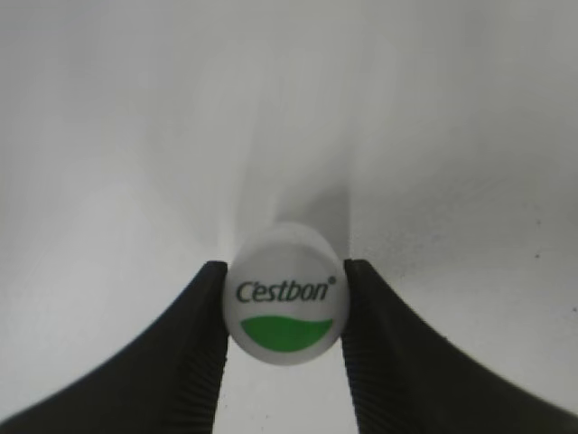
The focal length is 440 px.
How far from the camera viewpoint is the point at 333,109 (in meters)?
0.11

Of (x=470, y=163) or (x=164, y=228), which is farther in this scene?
(x=164, y=228)

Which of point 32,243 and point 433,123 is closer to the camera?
point 433,123

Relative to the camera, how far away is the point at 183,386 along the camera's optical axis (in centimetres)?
7.4

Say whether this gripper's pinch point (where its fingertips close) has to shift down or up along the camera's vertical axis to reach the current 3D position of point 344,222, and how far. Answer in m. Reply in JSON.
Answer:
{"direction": "up", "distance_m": 0.019}

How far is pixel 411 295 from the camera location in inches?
4.71

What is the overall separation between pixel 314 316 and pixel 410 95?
56mm

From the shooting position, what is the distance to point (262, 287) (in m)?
0.10

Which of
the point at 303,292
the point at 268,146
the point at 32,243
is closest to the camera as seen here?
the point at 303,292

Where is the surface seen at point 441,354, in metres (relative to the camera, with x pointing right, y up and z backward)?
(0.025, -0.026, -0.075)

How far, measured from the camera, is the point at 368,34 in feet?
0.34

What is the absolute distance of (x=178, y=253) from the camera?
12.9 centimetres

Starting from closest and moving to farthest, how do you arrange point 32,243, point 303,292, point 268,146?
point 303,292
point 268,146
point 32,243

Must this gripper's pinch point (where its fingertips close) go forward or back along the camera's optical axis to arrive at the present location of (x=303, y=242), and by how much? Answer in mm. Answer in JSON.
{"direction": "back", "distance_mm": 24}

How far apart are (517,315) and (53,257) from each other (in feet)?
0.44

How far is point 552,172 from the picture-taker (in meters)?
0.10

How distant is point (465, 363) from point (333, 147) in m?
0.06

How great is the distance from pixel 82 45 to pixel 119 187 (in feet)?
0.13

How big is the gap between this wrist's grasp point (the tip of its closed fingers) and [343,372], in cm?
3.1

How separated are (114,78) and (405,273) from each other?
0.09 metres

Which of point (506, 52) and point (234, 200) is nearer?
point (506, 52)

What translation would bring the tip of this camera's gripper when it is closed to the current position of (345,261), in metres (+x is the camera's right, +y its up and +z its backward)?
(0.015, 0.009, 0.006)

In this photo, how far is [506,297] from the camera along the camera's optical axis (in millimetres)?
115

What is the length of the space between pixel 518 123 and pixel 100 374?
0.328ft

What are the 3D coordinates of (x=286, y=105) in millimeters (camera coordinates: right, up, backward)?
(-1, 24, -112)

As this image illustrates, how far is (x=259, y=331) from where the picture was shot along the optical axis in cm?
9.7

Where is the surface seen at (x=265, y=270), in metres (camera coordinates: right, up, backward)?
(-0.006, -0.015, -0.096)
